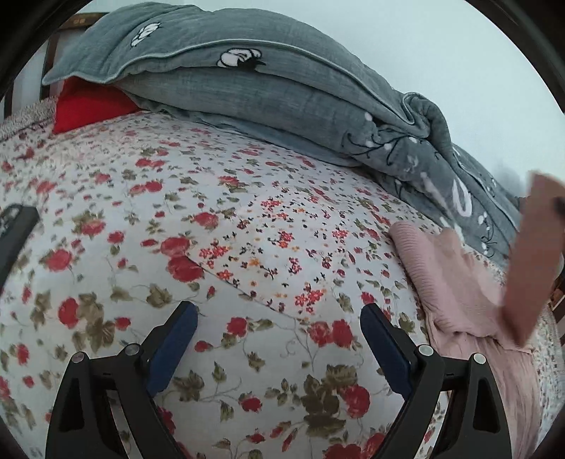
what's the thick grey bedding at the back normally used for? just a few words keeping warm in bed
How far off is the rumpled grey quilt at (247,88) from whoever took this picture, in inches? roughly 11.4 inches
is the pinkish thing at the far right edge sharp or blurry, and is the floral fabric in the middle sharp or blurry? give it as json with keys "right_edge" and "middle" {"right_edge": "blurry", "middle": "sharp"}
Need to know the nearer one: the spot at pixel (182,261) or the spot at pixel (307,242). the spot at pixel (182,261)
Of the pink ribbed knit garment at (459,282) and the rose-print sheet at (247,219), which sits deeper in the scene? the pink ribbed knit garment
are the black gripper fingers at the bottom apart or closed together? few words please open, spread apart
